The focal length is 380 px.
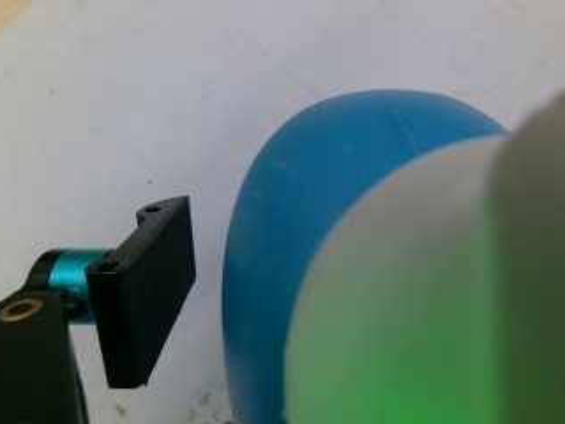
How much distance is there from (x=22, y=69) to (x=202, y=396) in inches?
8.59

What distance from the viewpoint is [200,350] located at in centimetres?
20.6

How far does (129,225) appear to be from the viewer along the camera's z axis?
0.217 meters

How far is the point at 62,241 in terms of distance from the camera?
218 mm

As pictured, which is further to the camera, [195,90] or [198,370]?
[195,90]

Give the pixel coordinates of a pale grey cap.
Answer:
(491, 292)

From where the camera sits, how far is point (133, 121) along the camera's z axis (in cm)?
22.6

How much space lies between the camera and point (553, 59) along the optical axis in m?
0.221

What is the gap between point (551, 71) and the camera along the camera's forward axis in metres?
0.220

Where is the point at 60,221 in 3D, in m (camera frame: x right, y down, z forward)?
(-0.125, 0.006, 0.219)

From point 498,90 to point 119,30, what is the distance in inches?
9.04

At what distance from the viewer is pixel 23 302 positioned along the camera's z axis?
66 mm

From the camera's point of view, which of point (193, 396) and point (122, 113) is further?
point (122, 113)

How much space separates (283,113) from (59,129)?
132mm

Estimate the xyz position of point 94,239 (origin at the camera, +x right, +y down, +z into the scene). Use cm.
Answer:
(-10.5, 1.5, 21.7)

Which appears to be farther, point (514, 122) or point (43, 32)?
point (43, 32)

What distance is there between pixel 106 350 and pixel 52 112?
0.670ft

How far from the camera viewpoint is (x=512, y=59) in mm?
222
